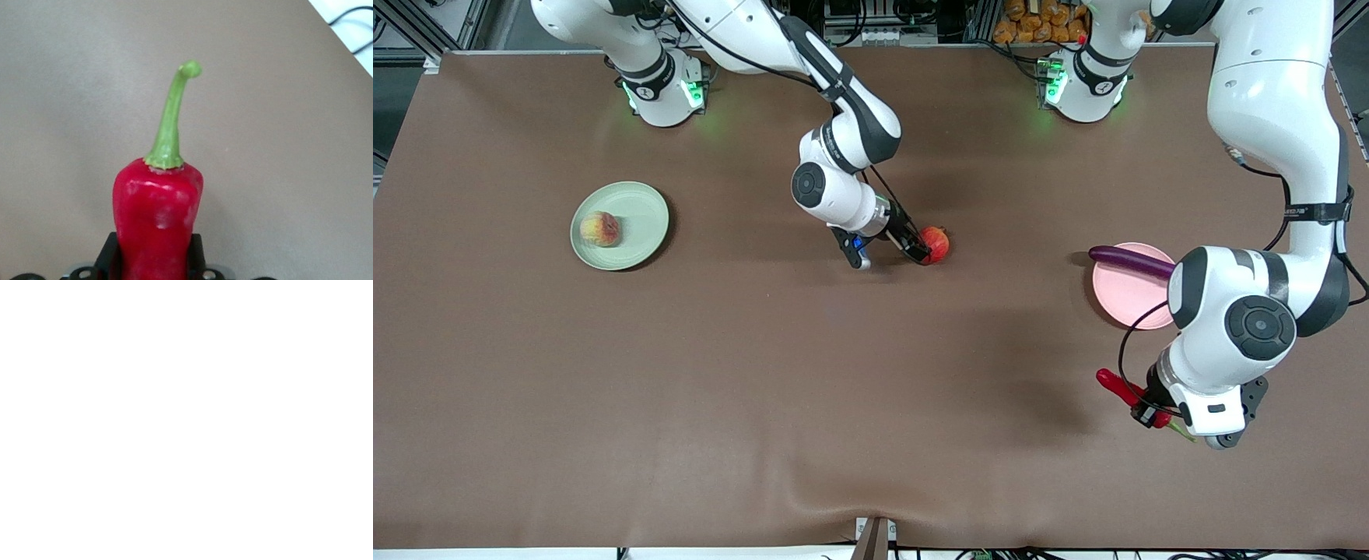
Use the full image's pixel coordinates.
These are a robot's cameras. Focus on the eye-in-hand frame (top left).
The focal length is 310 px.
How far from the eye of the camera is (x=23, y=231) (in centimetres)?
30.0

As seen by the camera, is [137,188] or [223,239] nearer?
[137,188]

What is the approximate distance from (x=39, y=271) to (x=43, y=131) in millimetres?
140

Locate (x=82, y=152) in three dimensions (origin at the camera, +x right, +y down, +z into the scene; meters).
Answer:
(-0.105, 0.012, 0.307)

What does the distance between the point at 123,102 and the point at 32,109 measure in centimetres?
9.2

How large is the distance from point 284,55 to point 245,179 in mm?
134

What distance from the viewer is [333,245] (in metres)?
0.32

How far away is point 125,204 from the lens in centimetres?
13.5

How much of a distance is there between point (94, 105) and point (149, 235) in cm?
20.7

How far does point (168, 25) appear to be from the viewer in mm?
317

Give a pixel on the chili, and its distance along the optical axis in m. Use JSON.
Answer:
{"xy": [157, 227], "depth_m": 0.132}

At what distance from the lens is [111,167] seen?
308mm

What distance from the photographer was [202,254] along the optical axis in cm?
13.8

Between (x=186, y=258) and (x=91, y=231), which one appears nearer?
(x=186, y=258)

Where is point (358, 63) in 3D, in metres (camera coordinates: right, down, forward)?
(0.178, -0.079, 0.326)

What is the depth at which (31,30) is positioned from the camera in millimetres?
308

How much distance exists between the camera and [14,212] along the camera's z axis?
30.0cm

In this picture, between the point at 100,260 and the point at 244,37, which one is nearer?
the point at 100,260
